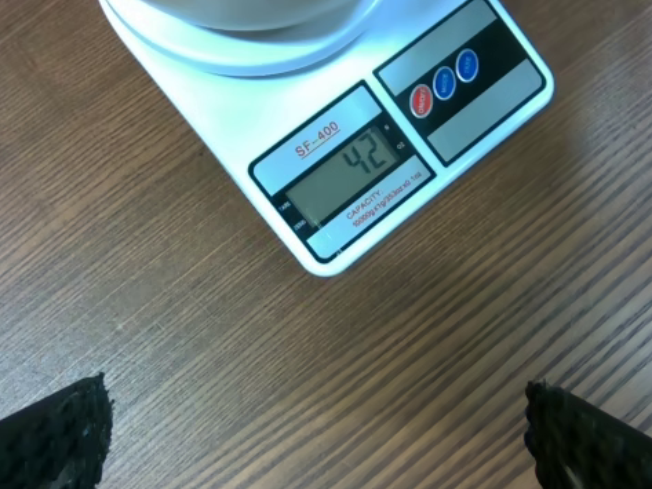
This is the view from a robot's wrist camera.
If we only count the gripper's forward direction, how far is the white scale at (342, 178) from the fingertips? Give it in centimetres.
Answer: 12.3
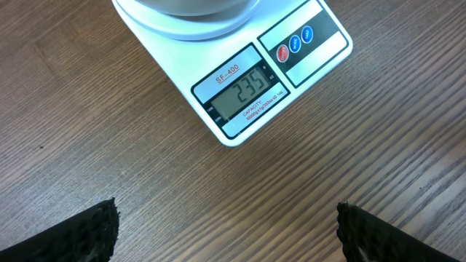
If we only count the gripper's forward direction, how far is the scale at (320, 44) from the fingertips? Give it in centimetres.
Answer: 15.1
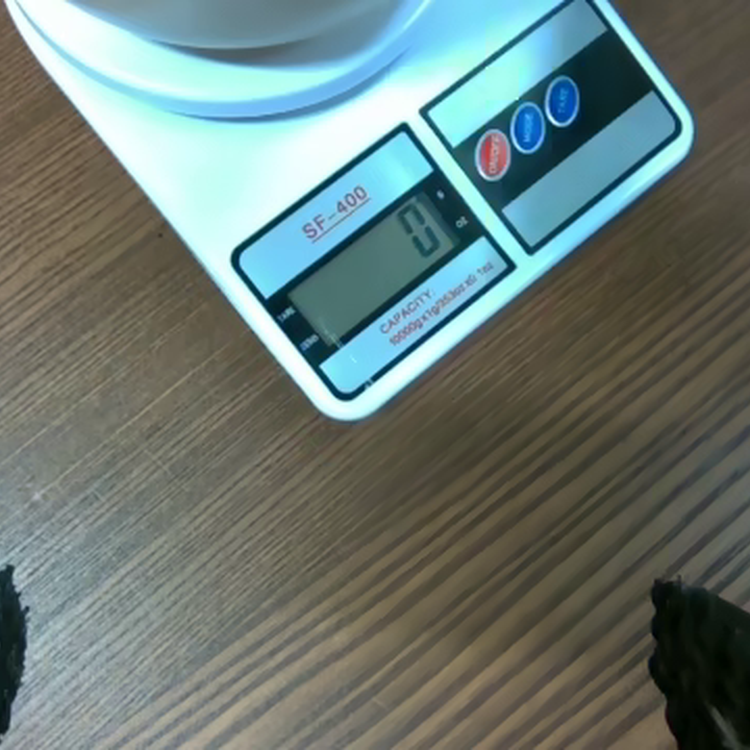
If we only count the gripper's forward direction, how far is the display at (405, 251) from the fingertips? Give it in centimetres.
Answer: 12.7
